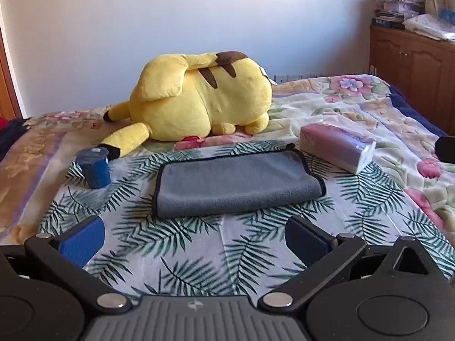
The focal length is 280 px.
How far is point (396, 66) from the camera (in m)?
1.350
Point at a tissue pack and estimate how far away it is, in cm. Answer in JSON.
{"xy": [337, 146], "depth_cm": 50.5}
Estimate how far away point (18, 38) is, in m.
1.447
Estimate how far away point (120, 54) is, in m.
1.574
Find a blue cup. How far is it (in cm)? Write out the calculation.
Pixel: (93, 169)
Edge pixels: (91, 148), (93, 189)
Size in pixels = √((93 − 91)² + (189 − 148)²) = 41 px
True size ≈ 8.1 cm
Depth = focal length × true size ÷ size in pixels = 280 × 8.1 ÷ 41 = 55.3 cm
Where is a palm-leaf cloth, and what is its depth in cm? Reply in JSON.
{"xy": [194, 254], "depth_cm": 36.9}
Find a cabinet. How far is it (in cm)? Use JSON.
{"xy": [431, 72], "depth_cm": 105.3}
